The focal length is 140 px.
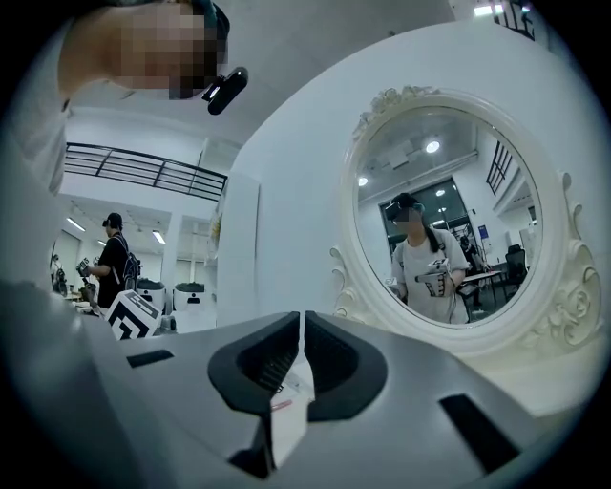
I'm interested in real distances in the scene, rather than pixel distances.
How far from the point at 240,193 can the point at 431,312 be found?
119.0 cm

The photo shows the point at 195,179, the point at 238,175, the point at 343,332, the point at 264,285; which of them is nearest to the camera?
the point at 343,332

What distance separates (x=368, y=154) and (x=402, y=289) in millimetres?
411

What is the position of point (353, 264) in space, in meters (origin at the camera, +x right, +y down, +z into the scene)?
(0.119, 0.060, 0.356)

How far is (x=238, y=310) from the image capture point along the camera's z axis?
30.56 inches

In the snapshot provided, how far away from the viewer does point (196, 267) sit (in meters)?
4.461

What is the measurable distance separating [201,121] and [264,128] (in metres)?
3.477

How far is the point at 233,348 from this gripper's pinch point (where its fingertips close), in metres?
0.061

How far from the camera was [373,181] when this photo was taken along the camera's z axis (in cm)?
40.1

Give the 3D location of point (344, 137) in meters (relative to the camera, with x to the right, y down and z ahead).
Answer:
(0.148, -0.414, 0.494)

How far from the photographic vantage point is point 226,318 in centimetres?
72.2

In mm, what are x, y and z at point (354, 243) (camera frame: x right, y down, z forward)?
(128, 7, 376)

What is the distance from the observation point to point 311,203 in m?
0.592

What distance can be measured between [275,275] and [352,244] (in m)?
0.487

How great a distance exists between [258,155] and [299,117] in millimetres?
734

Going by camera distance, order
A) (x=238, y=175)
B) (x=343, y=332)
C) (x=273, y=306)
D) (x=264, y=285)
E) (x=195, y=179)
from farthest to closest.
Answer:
(x=195, y=179), (x=238, y=175), (x=264, y=285), (x=273, y=306), (x=343, y=332)

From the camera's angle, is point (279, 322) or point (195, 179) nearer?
point (279, 322)

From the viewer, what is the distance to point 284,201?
772 millimetres

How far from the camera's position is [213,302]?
117.4 cm

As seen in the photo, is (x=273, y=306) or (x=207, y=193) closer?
(x=273, y=306)

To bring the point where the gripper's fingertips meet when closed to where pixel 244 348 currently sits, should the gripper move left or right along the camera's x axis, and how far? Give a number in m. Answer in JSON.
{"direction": "left", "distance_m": 0.021}

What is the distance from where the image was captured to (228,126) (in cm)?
330.5

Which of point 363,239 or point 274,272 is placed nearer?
point 363,239

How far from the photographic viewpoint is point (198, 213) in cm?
256.7

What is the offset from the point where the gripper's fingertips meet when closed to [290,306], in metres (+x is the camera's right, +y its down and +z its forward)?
(-0.065, 0.237, 0.495)

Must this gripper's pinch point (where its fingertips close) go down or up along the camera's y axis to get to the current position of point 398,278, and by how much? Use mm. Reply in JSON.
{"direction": "down", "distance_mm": 41}

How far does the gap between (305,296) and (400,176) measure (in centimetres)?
52.0
